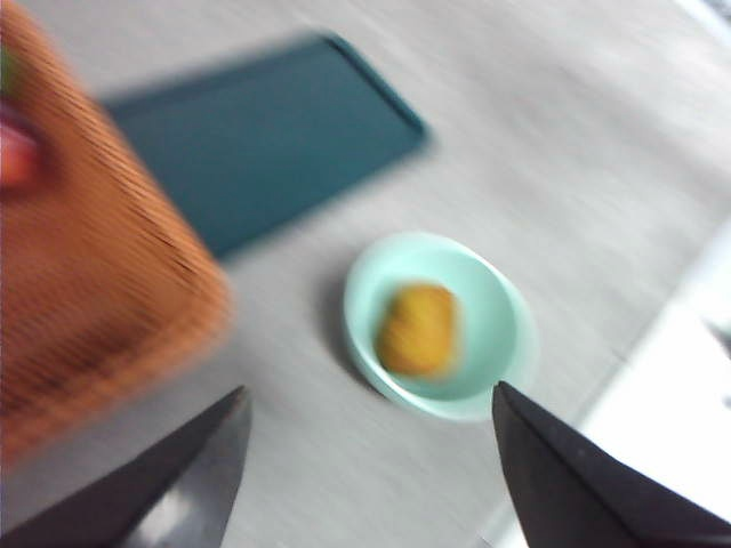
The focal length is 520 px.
Which is larger in real life: the golden fruit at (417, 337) or the bowl at (498, 339)?
the bowl
Should the bowl at (498, 339) go left or right if it is to be horizontally centred in this photo?
left
which way should the wicker basket at (115, 293) move sideways to be horizontally centered in the image? one word please.
right
